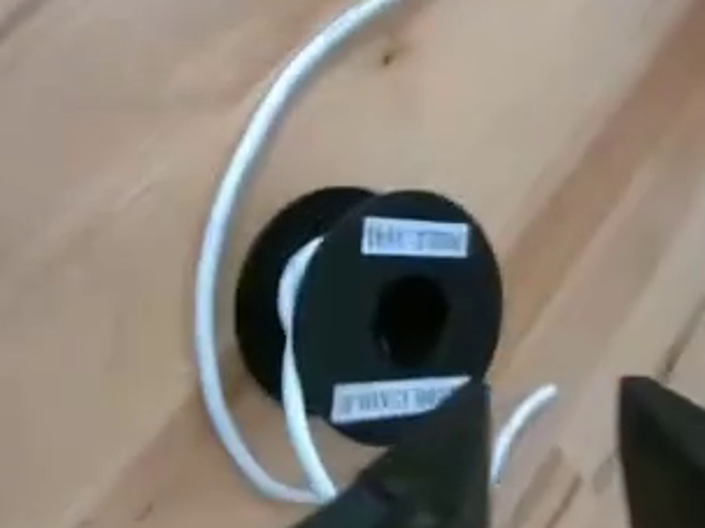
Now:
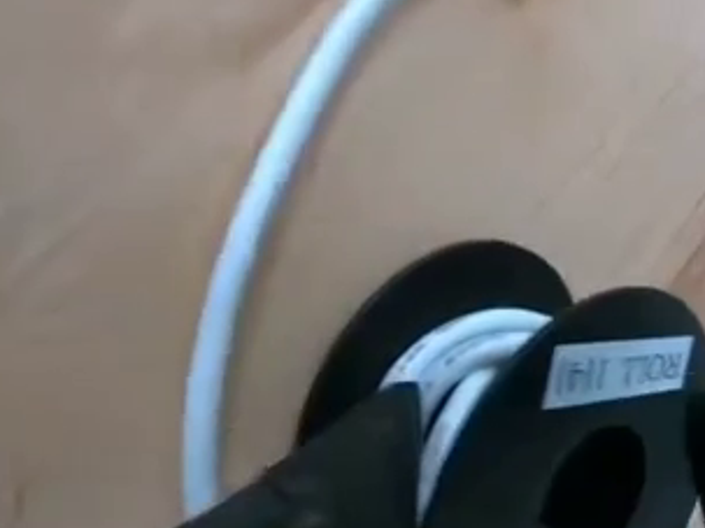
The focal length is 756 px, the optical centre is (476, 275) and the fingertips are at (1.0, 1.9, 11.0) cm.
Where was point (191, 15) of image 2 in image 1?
[192, 84]
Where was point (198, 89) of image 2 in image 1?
[194, 125]
